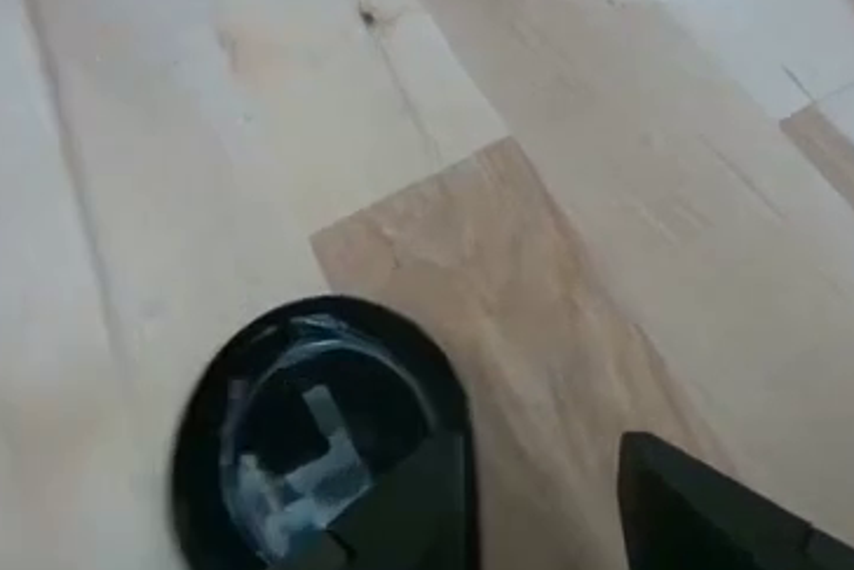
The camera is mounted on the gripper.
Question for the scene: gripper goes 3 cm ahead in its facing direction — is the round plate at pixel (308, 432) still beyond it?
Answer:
Nope.
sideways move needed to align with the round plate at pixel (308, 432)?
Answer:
Left: 3.8 cm.
